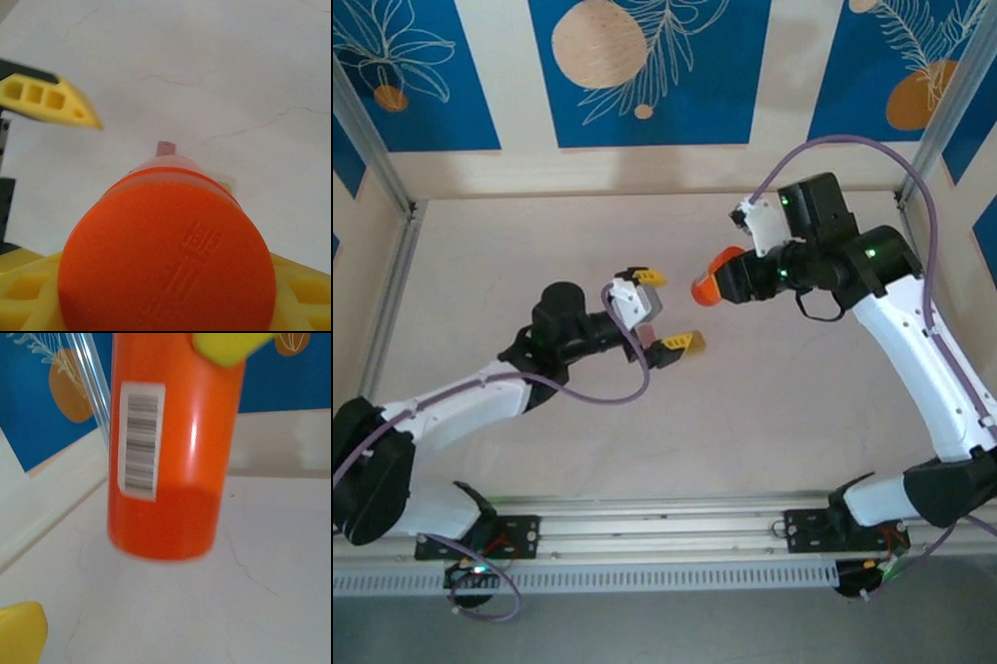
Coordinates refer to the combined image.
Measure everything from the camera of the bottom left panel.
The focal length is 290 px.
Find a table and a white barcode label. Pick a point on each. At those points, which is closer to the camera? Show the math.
Table: at (302, 554), depth ≈ 42.8 cm
White barcode label: at (141, 439), depth ≈ 10.4 cm
Comparison: 10.4 < 42.8
Closer: white barcode label
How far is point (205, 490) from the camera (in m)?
0.114
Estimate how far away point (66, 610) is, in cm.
42.3
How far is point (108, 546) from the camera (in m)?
0.532
